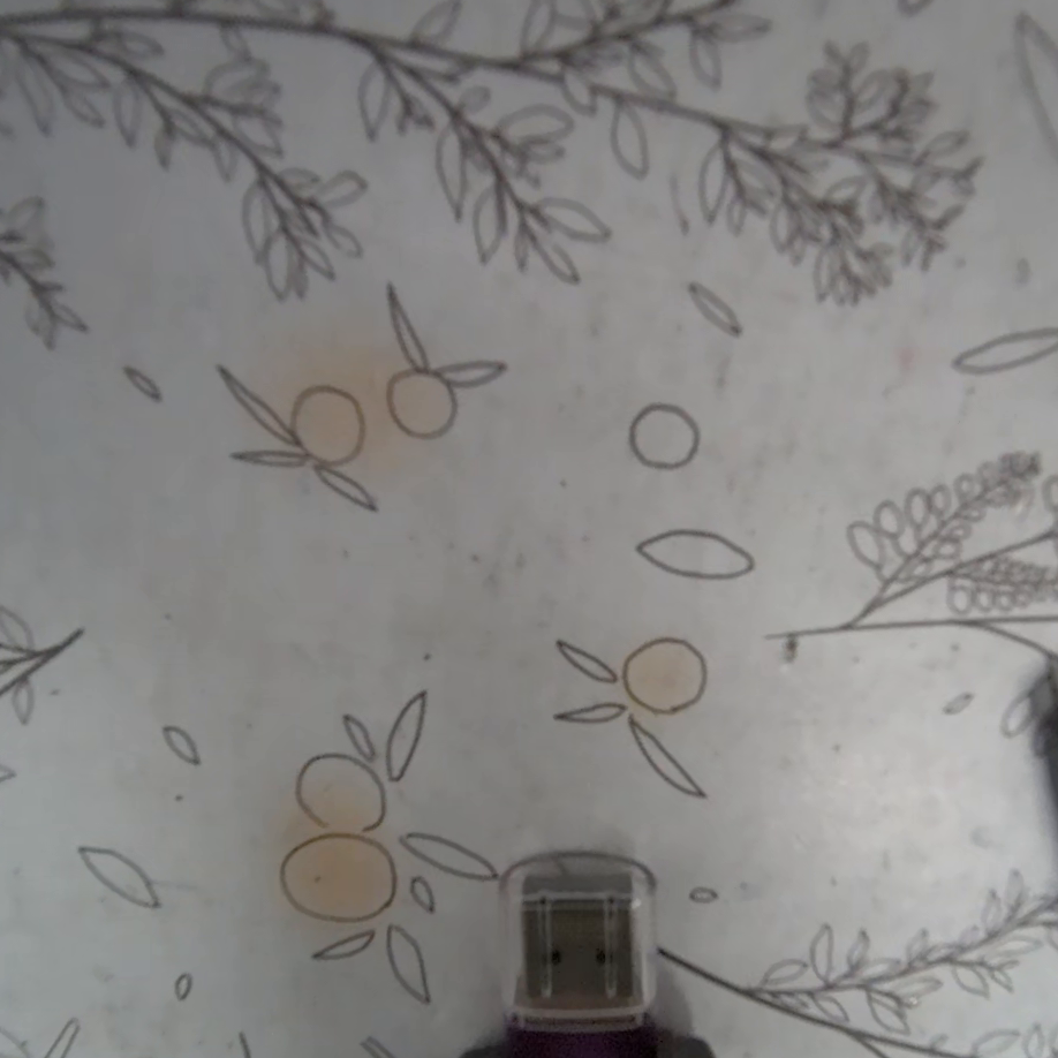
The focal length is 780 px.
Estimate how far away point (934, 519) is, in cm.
7.3
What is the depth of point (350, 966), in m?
0.088
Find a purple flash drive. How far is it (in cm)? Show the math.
Location: (576, 897)
Edges: (509, 1056), (654, 1054)
Size in the image = √((654 − 509)² + (1056 − 1054)²) = 145 px
Real size ≈ 1.6 cm
Depth = focal length × real size / size in the image = 780 × 1.6 / 145 = 8.6 cm
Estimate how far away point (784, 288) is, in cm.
6.7
